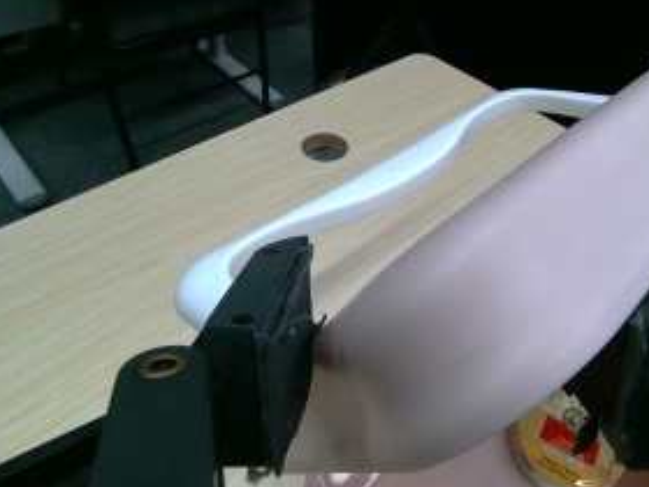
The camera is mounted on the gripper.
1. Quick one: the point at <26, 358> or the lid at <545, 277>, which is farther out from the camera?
the point at <26, 358>
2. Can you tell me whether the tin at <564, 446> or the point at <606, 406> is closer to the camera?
the point at <606, 406>
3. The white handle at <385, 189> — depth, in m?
about 0.212 metres
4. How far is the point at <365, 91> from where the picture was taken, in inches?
about 24.2 inches
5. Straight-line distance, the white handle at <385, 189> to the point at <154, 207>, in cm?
about 31.8 centimetres
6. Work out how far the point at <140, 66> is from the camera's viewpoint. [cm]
about 187.2 centimetres
